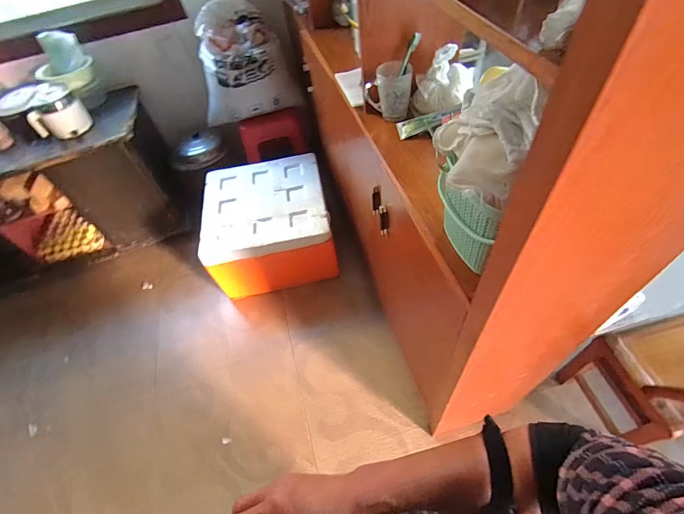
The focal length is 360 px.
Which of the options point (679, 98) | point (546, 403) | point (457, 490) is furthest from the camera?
point (546, 403)

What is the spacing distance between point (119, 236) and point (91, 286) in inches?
11.17

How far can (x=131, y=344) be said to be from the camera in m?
1.579

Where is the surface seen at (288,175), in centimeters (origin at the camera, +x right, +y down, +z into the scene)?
(-24.8, -37.4, 163.2)

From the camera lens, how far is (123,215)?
173.1 cm

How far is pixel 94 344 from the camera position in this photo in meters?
1.585

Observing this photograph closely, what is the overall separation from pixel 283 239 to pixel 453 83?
0.811 meters

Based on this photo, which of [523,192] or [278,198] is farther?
[278,198]

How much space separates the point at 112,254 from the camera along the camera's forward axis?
1838 mm

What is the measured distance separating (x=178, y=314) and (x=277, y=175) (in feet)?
2.611

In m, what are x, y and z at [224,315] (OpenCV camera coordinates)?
(-0.546, 0.272, 1.656)

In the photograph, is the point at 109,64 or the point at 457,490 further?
the point at 109,64

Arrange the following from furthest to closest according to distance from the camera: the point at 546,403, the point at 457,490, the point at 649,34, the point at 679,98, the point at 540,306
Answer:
the point at 546,403
the point at 540,306
the point at 457,490
the point at 679,98
the point at 649,34

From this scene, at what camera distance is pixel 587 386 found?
3.891 feet

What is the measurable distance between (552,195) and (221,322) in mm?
1559

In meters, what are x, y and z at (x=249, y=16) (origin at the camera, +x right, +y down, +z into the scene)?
(-0.373, -0.969, 1.430)

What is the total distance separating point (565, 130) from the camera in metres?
0.281

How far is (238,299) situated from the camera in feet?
5.496

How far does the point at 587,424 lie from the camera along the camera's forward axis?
1181 millimetres

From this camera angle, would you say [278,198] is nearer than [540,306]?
No

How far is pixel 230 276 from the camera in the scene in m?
1.661

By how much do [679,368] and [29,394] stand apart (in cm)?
236.3

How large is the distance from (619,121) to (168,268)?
1891 millimetres
